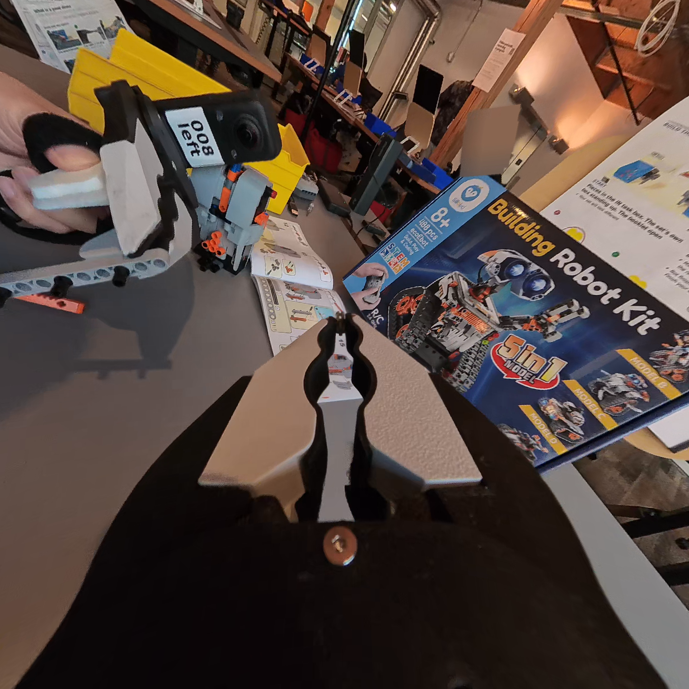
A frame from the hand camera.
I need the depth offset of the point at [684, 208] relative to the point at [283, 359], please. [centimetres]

~19.6 cm

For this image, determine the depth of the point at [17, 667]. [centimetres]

~11.8 cm

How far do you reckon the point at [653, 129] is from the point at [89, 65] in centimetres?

~64.4 cm

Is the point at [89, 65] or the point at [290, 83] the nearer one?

the point at [89, 65]

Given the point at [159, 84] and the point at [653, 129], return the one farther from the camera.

the point at [159, 84]

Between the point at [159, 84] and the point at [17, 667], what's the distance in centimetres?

~70.7 cm

